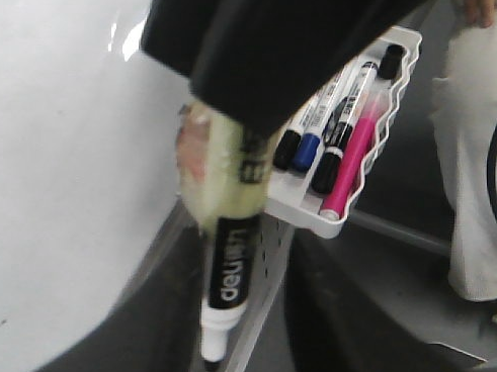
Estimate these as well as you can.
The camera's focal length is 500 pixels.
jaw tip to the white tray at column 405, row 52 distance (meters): 0.443
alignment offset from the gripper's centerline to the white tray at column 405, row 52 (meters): 0.169 to the right; 0.041 down
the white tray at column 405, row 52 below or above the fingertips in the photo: above
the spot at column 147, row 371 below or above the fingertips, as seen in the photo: below
